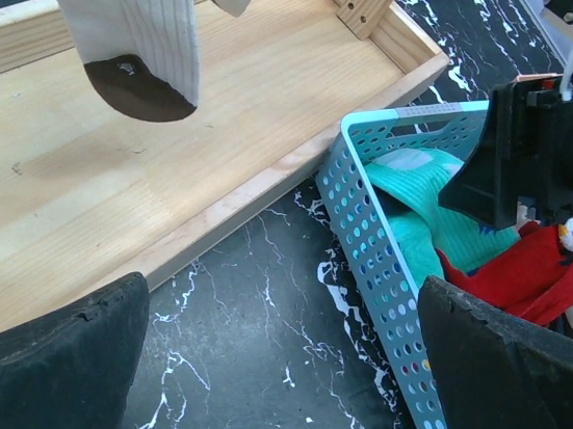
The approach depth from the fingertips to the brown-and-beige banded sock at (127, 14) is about 134 millimetres.
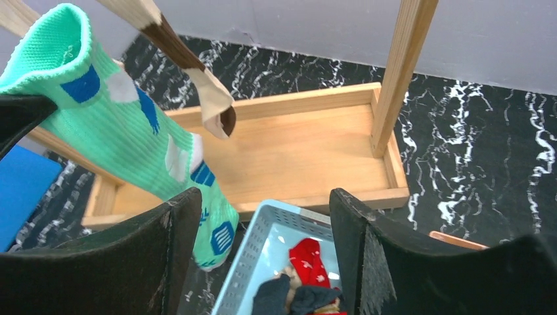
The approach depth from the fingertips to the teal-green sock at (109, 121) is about 67 millimetres.
